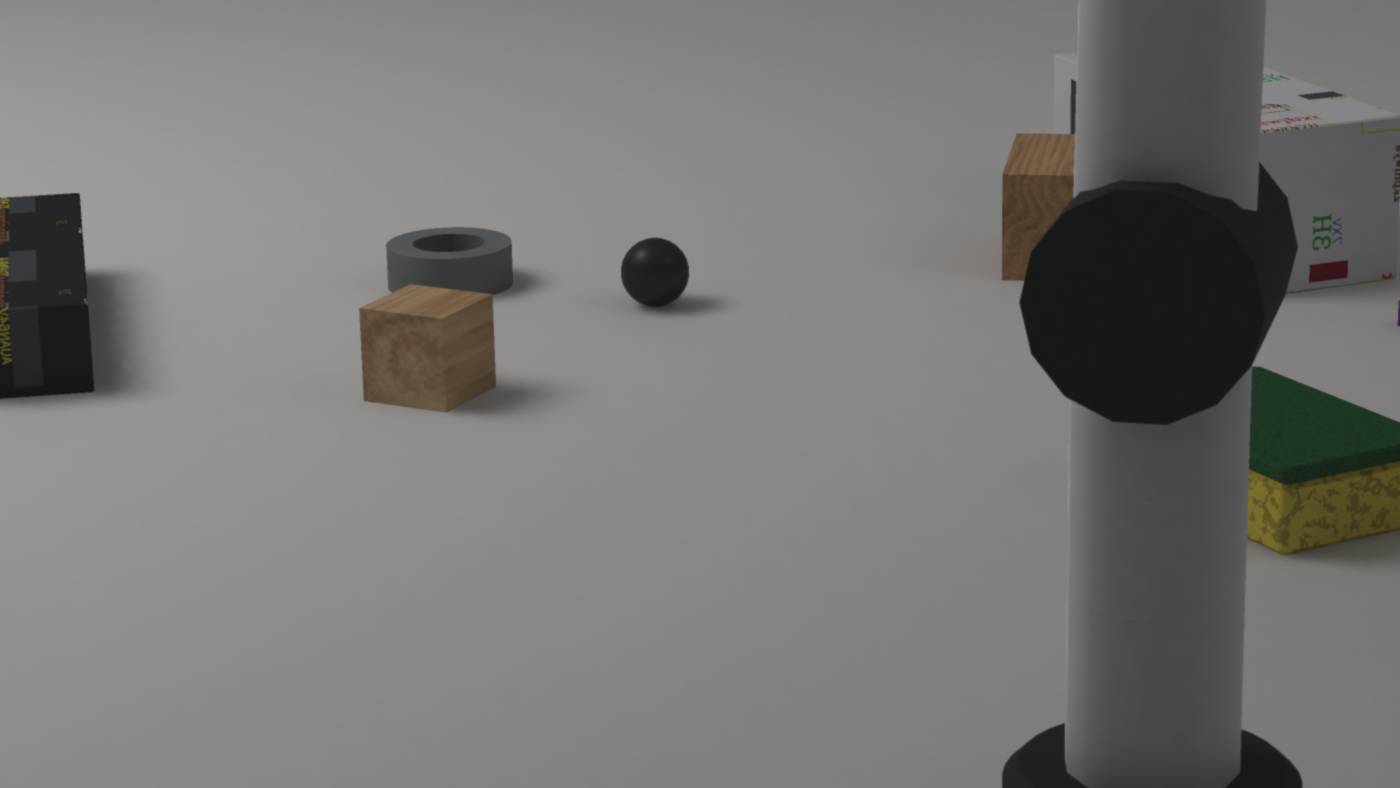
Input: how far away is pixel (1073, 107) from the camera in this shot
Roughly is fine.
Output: Estimated at 1.6 m.
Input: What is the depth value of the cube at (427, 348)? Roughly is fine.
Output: The cube at (427, 348) sits about 1.3 m away.
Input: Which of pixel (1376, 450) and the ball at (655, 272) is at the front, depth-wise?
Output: Pixel (1376, 450) is closest.
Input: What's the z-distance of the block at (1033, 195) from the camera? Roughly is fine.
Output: Roughly 1.5 m from the viewpoint.
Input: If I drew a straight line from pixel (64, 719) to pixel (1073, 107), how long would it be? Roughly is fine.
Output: About 0.7 m apart.
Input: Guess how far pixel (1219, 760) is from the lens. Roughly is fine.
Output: 0.9 m.
